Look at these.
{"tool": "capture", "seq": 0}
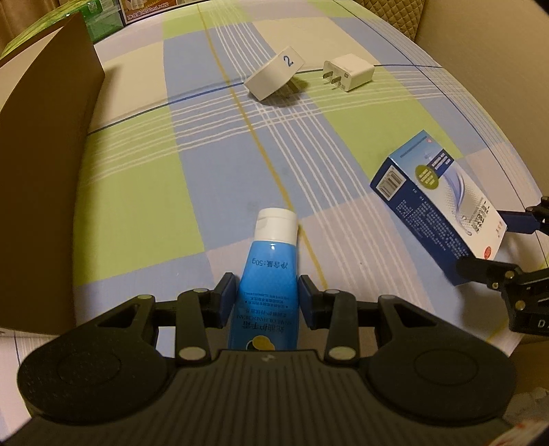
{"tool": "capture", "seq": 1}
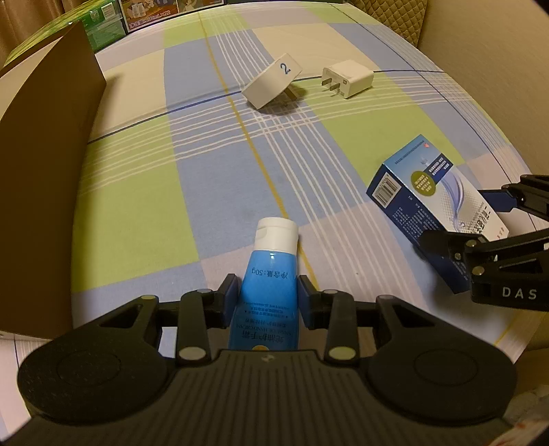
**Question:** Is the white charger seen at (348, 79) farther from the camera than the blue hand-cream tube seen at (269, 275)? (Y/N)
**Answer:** Y.

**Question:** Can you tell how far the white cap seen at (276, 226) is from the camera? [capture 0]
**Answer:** 15.6 cm.

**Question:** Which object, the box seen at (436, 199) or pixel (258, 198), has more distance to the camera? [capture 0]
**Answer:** Pixel (258, 198).

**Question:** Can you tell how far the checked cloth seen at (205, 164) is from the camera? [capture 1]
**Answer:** 21.7 cm.

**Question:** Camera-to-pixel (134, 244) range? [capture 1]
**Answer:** 18.2 cm.

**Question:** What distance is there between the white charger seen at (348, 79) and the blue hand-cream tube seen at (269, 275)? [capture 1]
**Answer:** 22.6 cm.

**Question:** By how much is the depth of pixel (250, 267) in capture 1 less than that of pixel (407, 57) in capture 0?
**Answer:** 17.0 cm.

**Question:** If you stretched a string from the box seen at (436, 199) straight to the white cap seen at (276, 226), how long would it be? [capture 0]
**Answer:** 11.8 cm.

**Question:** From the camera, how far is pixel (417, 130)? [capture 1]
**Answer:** 24.4 cm.

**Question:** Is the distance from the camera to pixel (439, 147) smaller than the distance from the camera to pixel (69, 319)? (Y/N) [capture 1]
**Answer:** N.

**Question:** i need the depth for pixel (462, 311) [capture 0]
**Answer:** 15.8 cm.

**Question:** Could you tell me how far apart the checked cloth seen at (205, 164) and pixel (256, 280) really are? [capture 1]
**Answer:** 12.2 cm.

